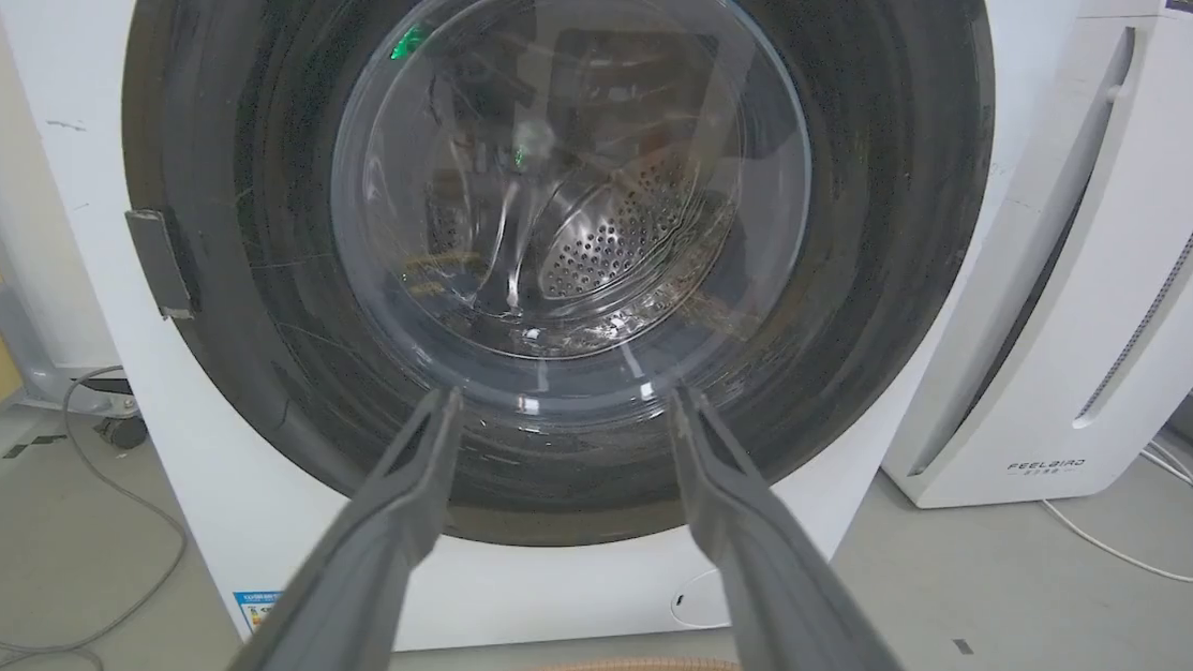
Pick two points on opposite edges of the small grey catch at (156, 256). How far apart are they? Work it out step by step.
Real size ≈ 6.2 cm
Edge pixels: (141, 209), (177, 319)
Size in pixels = √((177 − 141)² + (319 − 209)²) = 116 px
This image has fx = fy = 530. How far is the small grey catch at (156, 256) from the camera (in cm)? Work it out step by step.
Depth = focal length × real size ÷ size in pixels = 530 × 6.2 ÷ 116 = 28.3 cm
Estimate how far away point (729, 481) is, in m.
0.07
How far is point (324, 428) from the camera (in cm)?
36.0
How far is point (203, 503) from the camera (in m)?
0.42
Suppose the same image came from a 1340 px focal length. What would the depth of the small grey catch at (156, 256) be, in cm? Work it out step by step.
Depth = focal length × real size ÷ size in pixels = 1340 × 6.2 ÷ 116 = 71.6 cm
